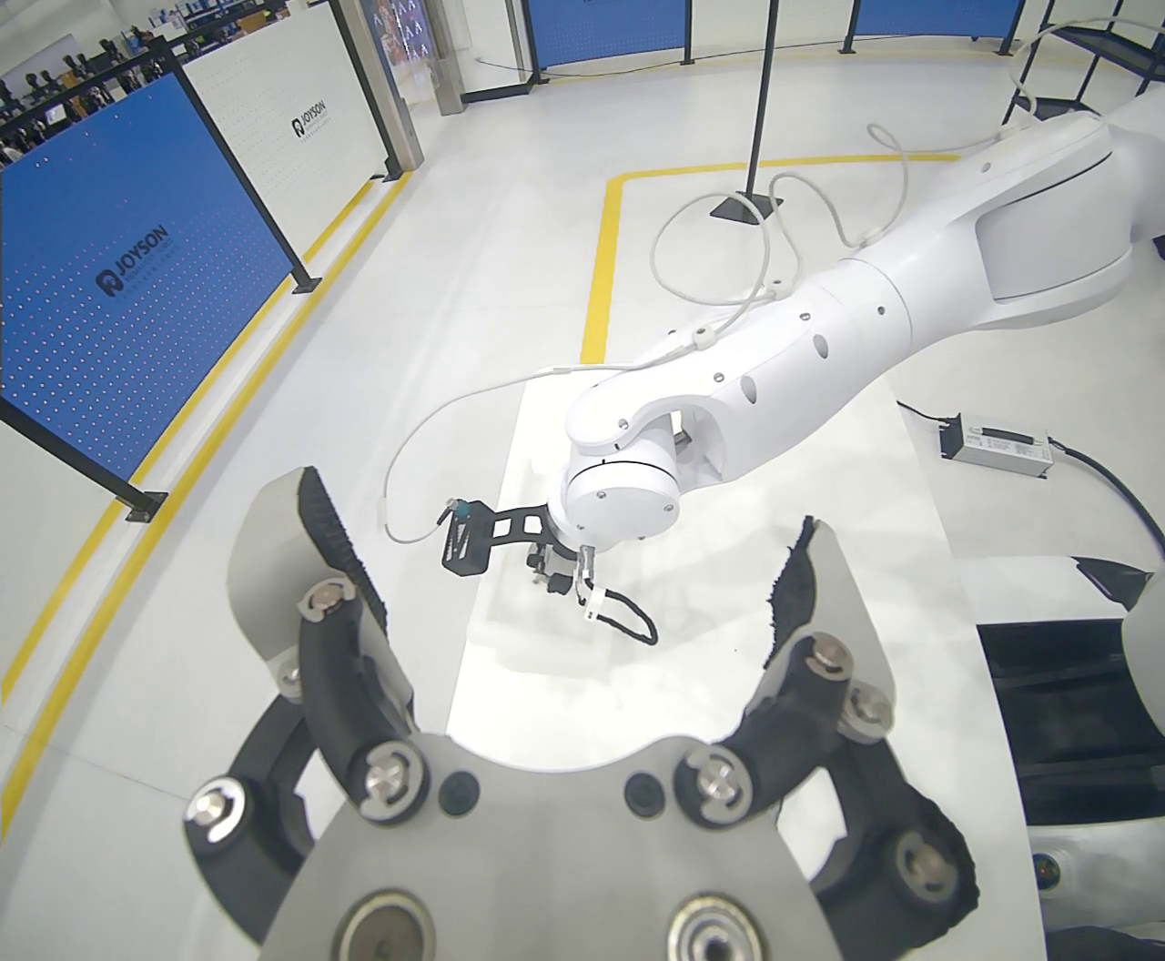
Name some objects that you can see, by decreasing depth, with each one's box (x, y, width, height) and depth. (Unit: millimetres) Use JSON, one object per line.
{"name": "white partition panel", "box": [444, 0, 88, 92], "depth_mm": 3863}
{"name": "blue partition panel", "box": [528, 0, 157, 67], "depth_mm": 3805}
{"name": "black metal pole stand", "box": [149, 38, 173, 256], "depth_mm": 2481}
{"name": "black metal pole stand", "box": [711, 0, 68, 225], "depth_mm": 2248}
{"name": "white partition panel", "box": [187, 5, 199, 250], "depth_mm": 2226}
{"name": "silver power adapter", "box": [939, 414, 115, 64], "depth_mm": 1187}

